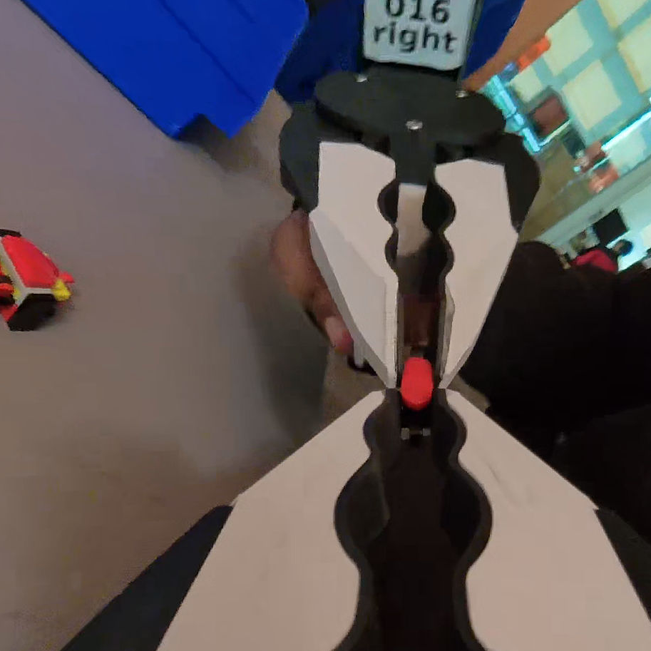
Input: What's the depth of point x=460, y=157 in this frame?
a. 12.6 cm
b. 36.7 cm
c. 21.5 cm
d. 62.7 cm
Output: c
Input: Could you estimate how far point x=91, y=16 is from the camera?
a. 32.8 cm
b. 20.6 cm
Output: a
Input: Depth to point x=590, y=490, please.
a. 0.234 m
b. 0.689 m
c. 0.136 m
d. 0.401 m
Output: a
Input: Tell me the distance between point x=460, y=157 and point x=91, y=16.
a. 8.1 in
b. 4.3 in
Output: a
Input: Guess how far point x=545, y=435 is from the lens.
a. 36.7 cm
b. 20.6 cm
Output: a
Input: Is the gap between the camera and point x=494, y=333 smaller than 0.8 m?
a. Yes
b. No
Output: a
